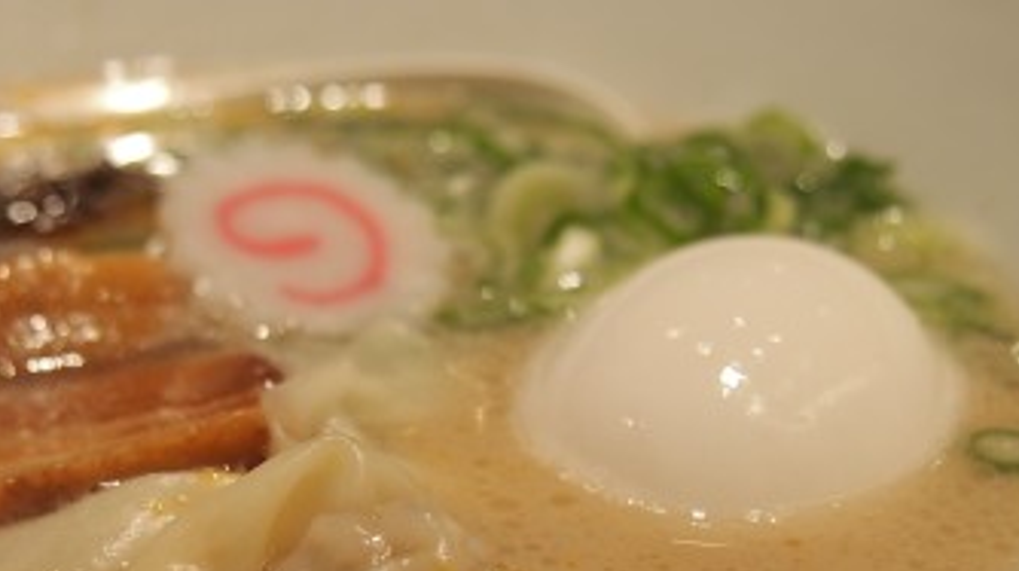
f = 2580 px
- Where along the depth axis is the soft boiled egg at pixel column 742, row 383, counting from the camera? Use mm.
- 272 mm.
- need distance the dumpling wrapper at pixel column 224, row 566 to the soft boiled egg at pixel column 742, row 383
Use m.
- 0.06 m.
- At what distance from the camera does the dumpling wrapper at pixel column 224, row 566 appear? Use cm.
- 25 cm.
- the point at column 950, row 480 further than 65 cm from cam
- No.
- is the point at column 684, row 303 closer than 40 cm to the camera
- Yes.
